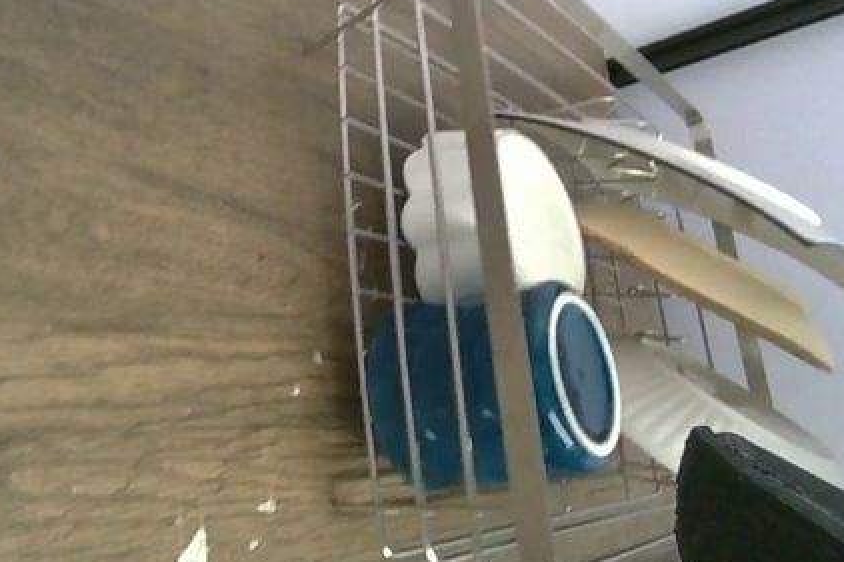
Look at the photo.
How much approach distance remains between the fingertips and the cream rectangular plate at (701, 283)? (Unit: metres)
0.322
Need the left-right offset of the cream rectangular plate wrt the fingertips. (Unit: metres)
right: 0.229
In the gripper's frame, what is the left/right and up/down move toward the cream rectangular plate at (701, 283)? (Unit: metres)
right: 0.229, down: 0.165
